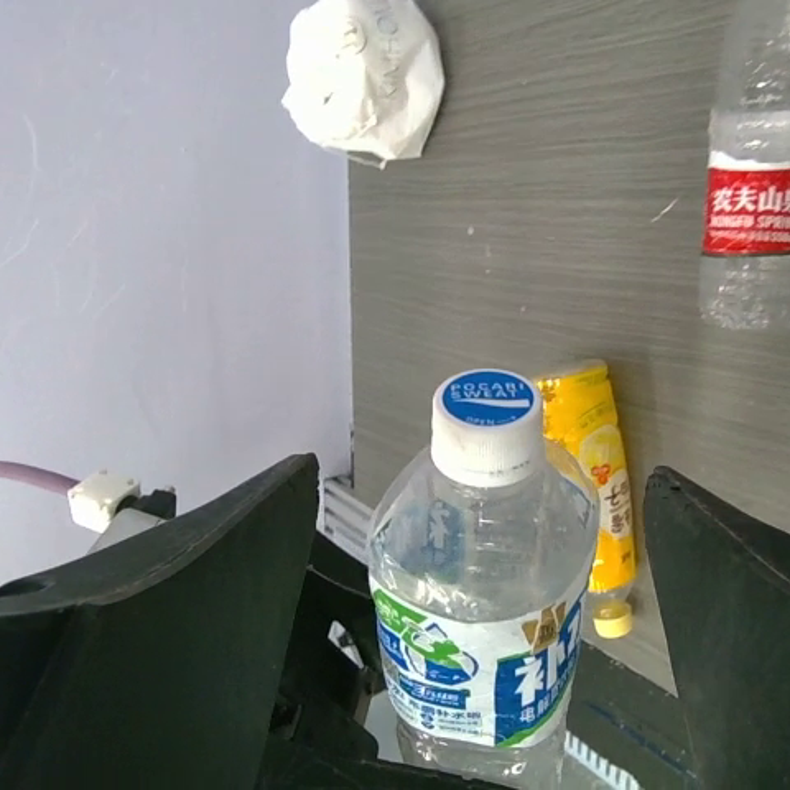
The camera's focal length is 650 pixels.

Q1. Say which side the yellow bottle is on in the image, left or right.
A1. Right

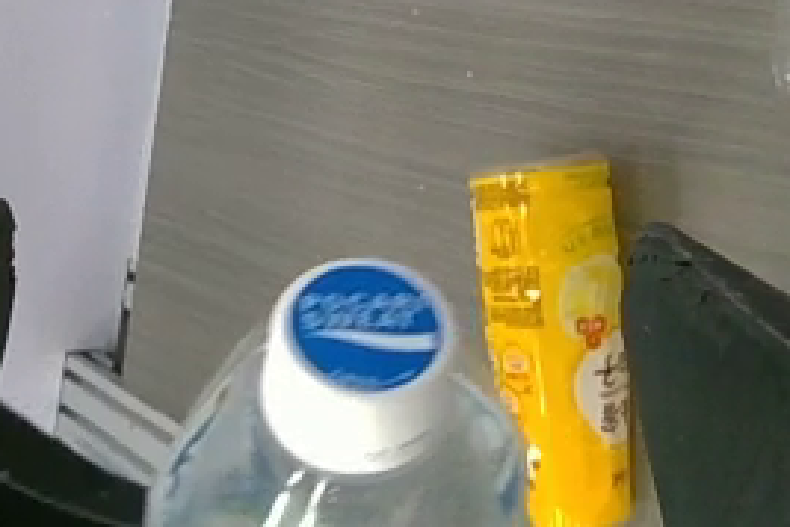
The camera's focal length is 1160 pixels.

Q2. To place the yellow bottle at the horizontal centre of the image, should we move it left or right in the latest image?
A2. Left

